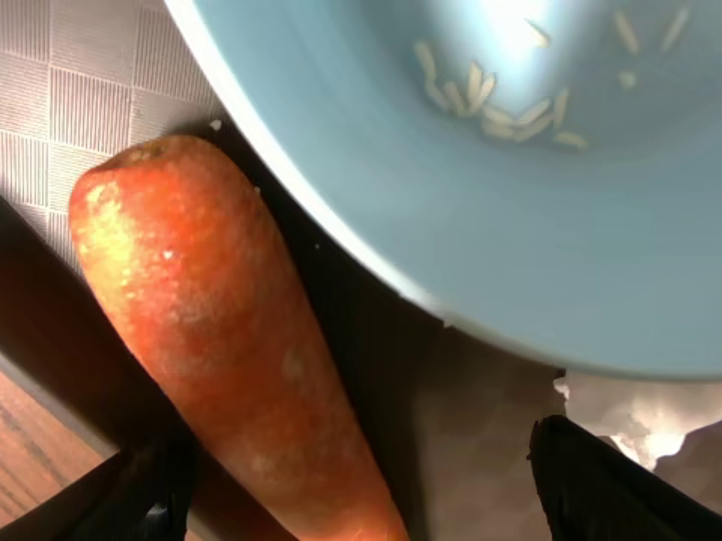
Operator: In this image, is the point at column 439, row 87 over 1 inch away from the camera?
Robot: yes
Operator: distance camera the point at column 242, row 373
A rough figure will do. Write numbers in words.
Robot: three inches
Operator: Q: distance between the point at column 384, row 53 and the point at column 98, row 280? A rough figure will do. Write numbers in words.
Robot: two inches
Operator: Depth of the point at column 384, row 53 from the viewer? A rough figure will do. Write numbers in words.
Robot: three inches
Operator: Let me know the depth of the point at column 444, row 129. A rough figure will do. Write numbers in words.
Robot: three inches
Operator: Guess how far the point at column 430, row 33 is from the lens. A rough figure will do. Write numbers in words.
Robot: three inches
